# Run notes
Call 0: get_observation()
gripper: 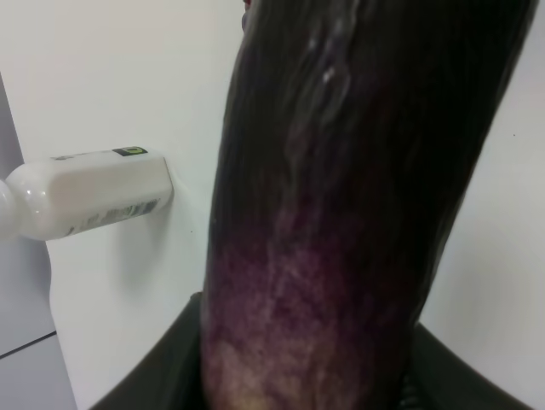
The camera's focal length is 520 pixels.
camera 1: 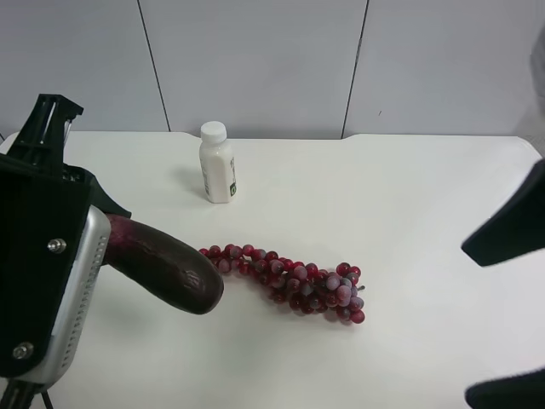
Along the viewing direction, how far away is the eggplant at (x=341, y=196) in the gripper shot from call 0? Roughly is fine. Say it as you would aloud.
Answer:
seven centimetres
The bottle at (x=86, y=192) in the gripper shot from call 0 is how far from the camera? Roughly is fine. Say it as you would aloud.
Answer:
thirty-four centimetres
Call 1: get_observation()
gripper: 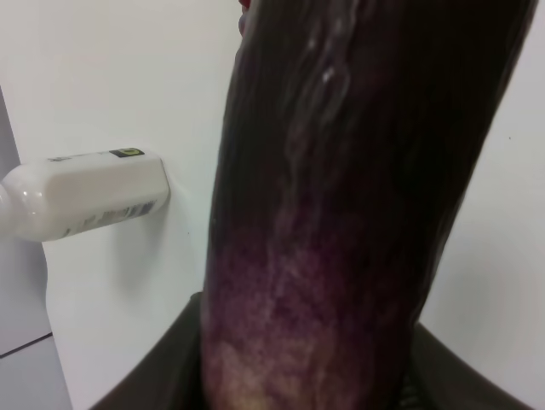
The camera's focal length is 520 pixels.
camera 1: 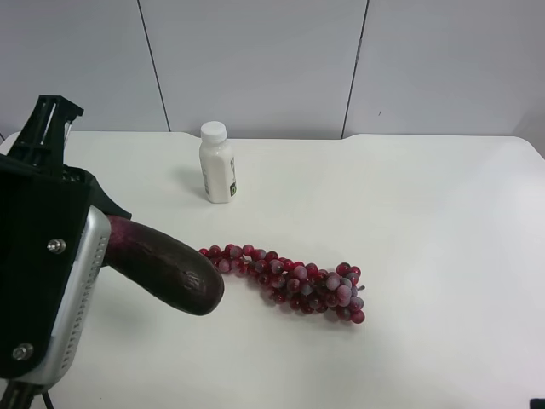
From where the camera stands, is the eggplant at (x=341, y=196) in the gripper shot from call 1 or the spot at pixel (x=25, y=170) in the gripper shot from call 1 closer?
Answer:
the eggplant at (x=341, y=196) in the gripper shot from call 1
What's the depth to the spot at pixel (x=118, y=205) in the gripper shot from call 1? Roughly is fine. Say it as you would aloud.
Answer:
thirty-seven centimetres
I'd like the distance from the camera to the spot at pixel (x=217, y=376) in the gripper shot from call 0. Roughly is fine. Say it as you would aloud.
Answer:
eight centimetres
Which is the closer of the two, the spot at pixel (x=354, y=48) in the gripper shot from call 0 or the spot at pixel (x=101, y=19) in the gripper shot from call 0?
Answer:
the spot at pixel (x=354, y=48) in the gripper shot from call 0
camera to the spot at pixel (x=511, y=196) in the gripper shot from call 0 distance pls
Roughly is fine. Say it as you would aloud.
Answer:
twenty-eight centimetres
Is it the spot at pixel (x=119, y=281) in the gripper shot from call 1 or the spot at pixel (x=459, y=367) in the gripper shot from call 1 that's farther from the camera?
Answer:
the spot at pixel (x=119, y=281) in the gripper shot from call 1
